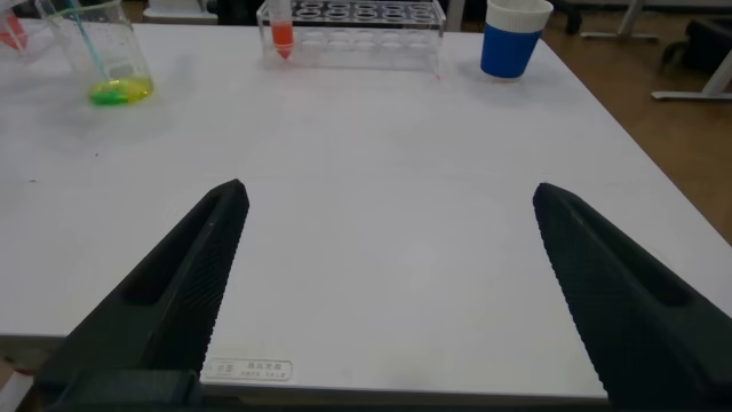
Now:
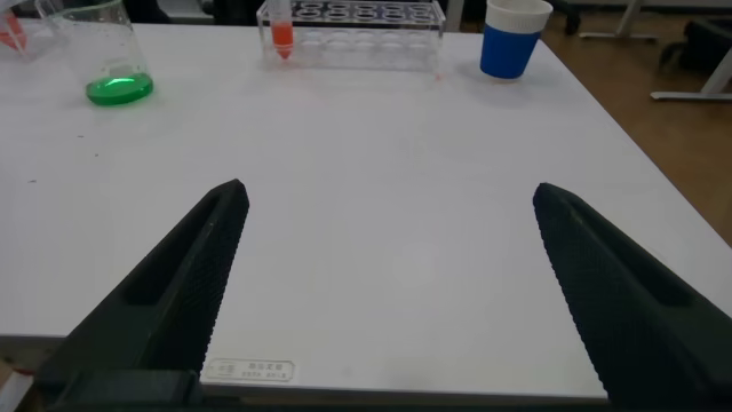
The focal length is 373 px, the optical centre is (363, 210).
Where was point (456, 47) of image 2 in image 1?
[457, 46]
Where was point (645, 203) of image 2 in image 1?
[646, 202]
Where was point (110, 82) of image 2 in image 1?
[110, 83]
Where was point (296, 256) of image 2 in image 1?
[296, 256]
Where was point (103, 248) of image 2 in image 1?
[103, 248]
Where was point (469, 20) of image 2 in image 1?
[470, 19]
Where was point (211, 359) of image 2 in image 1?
[210, 359]
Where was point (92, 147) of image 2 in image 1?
[92, 146]
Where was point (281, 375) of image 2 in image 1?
[280, 375]
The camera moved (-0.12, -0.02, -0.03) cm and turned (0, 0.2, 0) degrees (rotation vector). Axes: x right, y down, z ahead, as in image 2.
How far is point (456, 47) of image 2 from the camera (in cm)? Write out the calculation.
In image 1: (457, 46)
Lens distortion: small
With the camera's turn undone = (457, 46) rotated by (0, -0.2, 0) degrees = (456, 46)
Parallax in y = 46 - 47 = -1 px, too small to triangulate
Estimated depth ≈ 58.6 cm
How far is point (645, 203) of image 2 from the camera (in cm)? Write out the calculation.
In image 1: (646, 202)
Lens distortion: small
With the camera's turn undone = (646, 202) rotated by (0, -0.2, 0) degrees = (644, 202)
Parallax in x = 644 - 645 = -1 px, too small to triangulate
Estimated depth ≈ 33.3 cm
